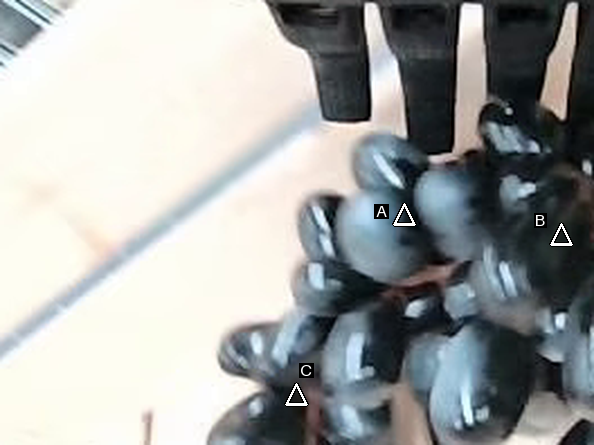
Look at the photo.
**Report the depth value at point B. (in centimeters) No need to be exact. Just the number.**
12

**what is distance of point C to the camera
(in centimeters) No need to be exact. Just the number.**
19

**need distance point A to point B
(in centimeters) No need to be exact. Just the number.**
4

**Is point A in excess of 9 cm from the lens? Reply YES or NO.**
YES

